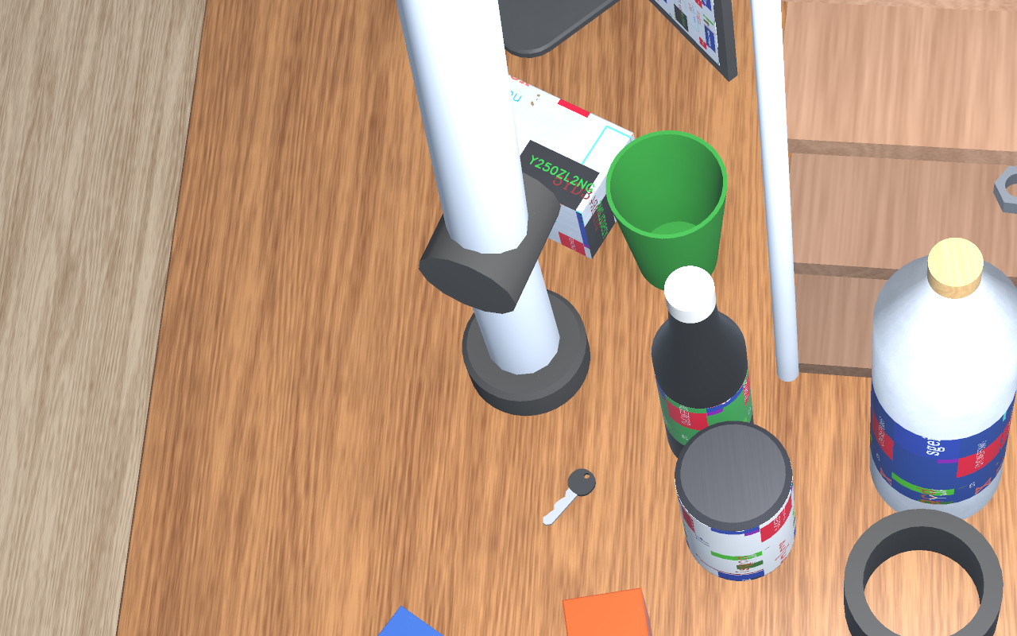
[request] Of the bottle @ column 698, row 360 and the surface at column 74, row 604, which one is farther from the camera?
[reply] The surface at column 74, row 604.
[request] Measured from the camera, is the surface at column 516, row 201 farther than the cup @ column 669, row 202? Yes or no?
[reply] No.
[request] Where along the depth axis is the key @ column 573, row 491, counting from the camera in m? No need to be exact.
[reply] 1.5 m.
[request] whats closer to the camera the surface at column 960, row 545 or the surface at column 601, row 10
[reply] The surface at column 960, row 545.
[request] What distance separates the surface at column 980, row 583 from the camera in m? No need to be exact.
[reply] 1.5 m.
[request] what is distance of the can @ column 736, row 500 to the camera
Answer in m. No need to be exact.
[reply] 1.4 m.
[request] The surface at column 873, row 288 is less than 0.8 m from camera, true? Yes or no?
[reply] No.
